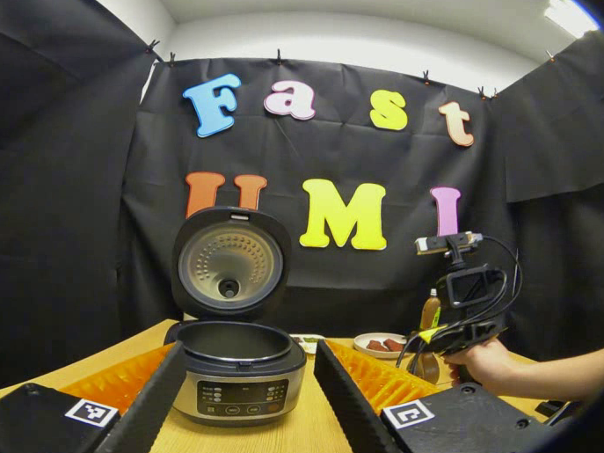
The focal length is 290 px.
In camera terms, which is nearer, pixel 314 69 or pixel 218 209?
pixel 218 209

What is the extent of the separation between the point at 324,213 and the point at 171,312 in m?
0.730

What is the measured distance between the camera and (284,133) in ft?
3.484

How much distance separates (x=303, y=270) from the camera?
101.0 cm

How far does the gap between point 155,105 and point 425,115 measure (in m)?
1.201

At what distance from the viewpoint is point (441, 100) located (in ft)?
3.586

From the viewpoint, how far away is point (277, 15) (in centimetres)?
161.7

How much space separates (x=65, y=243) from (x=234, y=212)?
0.684 meters

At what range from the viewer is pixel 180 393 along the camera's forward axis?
0.922ft

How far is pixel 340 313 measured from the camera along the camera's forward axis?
3.280 ft

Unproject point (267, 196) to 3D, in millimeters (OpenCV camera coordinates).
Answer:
(-127, -127, 1037)

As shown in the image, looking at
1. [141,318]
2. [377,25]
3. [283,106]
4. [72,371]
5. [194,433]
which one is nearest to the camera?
[194,433]

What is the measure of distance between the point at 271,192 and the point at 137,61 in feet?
2.947

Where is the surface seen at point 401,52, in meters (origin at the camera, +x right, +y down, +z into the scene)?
(0.774, -1.393, 1.557)

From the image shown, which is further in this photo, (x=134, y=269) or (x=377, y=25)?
(x=377, y=25)

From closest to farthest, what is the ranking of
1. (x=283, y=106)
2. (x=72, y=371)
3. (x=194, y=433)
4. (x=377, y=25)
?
(x=194, y=433), (x=72, y=371), (x=283, y=106), (x=377, y=25)

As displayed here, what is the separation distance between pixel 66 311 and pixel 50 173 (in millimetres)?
523

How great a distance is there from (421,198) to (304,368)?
0.930 m

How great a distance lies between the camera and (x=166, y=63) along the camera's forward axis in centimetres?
102.4

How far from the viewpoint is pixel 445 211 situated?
3.413ft

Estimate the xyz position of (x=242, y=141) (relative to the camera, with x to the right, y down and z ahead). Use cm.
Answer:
(-22.9, -38.5, 104.7)

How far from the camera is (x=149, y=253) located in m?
0.945

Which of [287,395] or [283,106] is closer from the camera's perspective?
[287,395]
